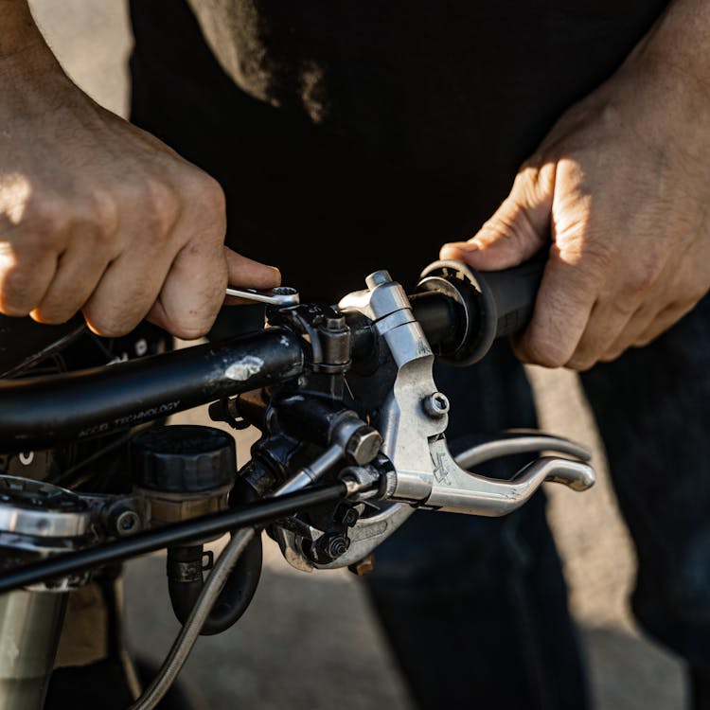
**Question:** what is distance of the black reservoir cap to the camera
In centimetres, please. Roughly is fine. Spell it out.
**Answer:** Seventy-three centimetres.

**Question:** how far away is point (683, 39) from the camera in this shot
In centimetres, please. Roughly is fine. Spell it out.
**Answer:** Eighty-nine centimetres.

**Question:** Which is nearer to us in this shot, point (679, 281) or point (258, 356)?
**Answer:** Point (258, 356).

**Question:** distance from camera to point (429, 92) (centimetres)? Roughly is fine. Spell it out.
**Answer:** Ninety-seven centimetres.

**Question:** How much distance lies between the black reservoir cap located at (183, 458) and point (258, 356), point to point (centimetres)? Roughly is fine. Spell it out.
**Answer:** Six centimetres.

**Question:** Length of the straight line joining point (429, 92) and point (679, 281) (centimetres)? Roughly is fine. Spell it out.
**Answer:** Nineteen centimetres.

